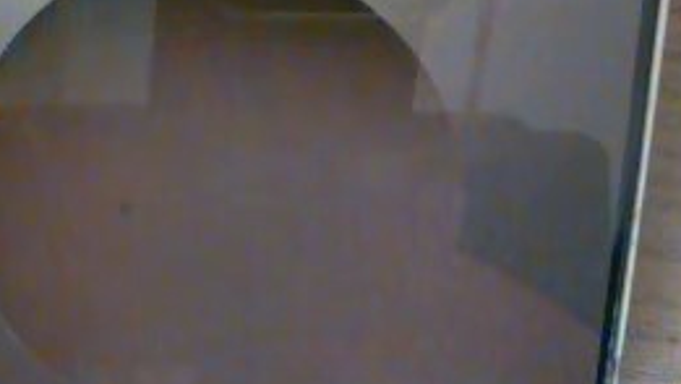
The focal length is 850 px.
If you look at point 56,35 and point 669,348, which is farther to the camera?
point 669,348

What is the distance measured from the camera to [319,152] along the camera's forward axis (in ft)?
0.25

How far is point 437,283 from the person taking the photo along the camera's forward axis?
0.08 metres

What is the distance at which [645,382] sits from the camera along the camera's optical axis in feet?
0.32

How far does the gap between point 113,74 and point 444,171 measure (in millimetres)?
31

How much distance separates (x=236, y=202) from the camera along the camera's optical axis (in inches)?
3.02

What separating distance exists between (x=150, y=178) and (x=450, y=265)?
0.095 feet

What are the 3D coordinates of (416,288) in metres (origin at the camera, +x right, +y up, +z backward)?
(0.007, -0.009, -0.081)

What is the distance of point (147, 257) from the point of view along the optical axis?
7.8 centimetres

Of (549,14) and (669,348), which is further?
(669,348)

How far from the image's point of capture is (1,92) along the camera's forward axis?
0.234ft

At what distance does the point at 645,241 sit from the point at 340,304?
34mm

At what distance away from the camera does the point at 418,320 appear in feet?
0.27

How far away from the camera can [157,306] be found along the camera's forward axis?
0.259ft

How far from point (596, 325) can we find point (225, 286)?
0.118 ft

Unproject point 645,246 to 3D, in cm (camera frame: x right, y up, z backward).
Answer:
(3.2, -0.6, -9.3)

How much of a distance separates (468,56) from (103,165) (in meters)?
0.03

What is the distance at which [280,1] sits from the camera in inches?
2.81

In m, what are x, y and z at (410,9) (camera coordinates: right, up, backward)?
(0.006, 0.015, -0.073)

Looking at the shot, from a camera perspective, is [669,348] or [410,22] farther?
[669,348]

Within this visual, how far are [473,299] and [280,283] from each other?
0.060ft
